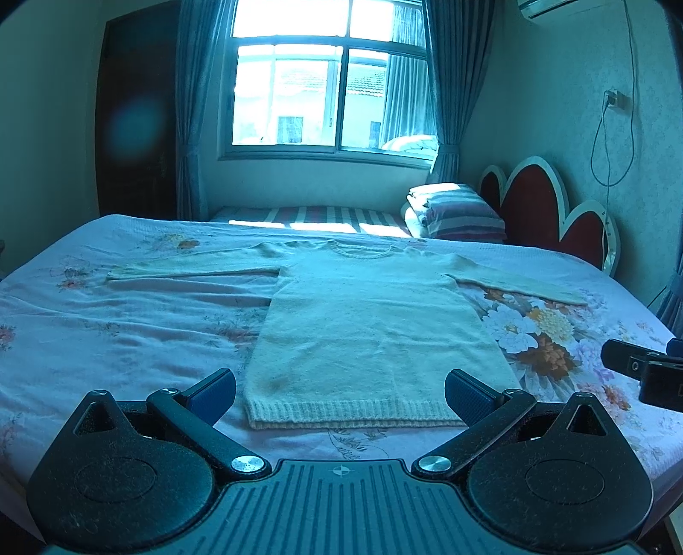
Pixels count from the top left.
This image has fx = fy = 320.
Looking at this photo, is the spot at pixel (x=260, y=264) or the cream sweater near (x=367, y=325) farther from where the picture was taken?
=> The spot at pixel (x=260, y=264)
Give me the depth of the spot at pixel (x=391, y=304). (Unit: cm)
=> Roughly 54.0 cm
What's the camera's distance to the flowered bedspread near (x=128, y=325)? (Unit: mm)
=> Roughly 422 mm
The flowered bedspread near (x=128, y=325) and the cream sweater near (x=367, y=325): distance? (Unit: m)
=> Roughly 0.378 m
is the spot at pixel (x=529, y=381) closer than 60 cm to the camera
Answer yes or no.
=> Yes
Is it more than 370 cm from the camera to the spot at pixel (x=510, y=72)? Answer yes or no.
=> No
